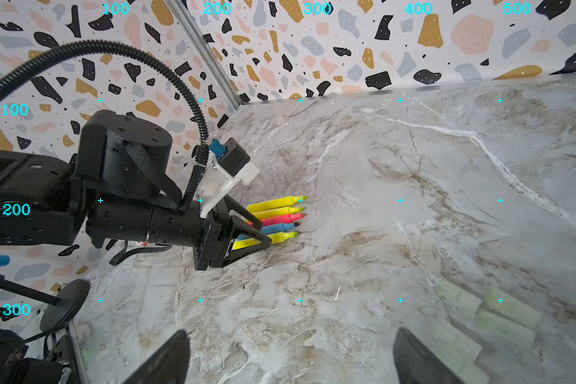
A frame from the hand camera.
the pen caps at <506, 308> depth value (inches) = 8
